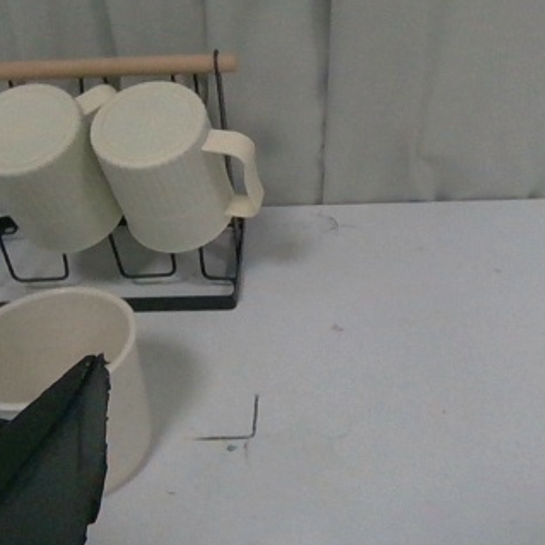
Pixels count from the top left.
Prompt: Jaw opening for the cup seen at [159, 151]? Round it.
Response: It measures about 9 centimetres.

